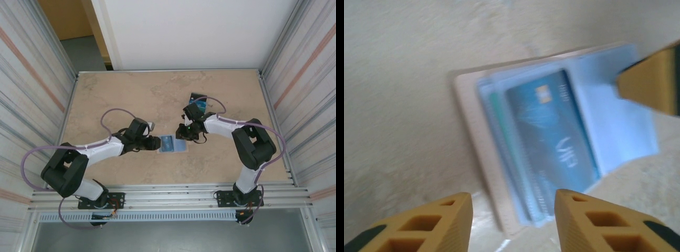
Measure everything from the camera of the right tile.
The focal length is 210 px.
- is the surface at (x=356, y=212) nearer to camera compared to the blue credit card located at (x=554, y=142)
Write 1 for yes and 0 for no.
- 1
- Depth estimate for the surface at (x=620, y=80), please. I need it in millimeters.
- Somewhere near 139 mm.
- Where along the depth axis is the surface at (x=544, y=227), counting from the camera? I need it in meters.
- The camera is 0.15 m from the surface at (x=544, y=227).
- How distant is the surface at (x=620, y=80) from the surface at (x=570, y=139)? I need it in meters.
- Estimated: 0.05 m.
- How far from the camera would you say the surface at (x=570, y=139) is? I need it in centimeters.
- Somewhere near 14 cm.
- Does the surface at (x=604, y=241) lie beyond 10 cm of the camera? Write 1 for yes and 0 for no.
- 0
